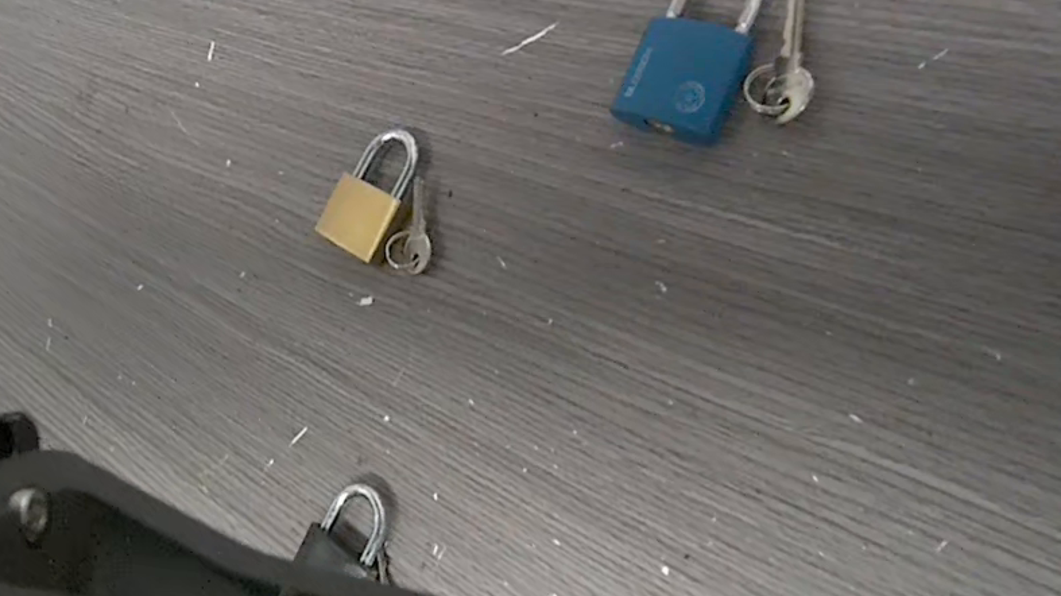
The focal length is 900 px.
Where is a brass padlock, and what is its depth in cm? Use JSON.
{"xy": [363, 216], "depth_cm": 36.8}
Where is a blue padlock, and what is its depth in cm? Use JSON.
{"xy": [694, 58], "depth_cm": 30.1}
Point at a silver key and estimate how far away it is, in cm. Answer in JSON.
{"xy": [775, 86], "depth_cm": 29.5}
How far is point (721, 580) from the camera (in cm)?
26.4
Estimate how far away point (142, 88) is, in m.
0.496
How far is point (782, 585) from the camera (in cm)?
25.5
